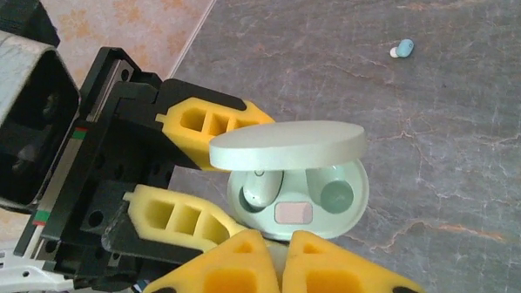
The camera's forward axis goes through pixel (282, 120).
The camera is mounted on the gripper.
In the camera frame (x right, y up, z backward), what are the coordinates of the lid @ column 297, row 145 if the origin is placed at the point where the gripper's fingertips meet? Use meters.

0.004, 0.027, -0.016

Find the displacement vector from the gripper fingertips to the earbud, in meters, with components along the camera axes, x right, y up, z backward.

-0.008, 0.010, -0.042

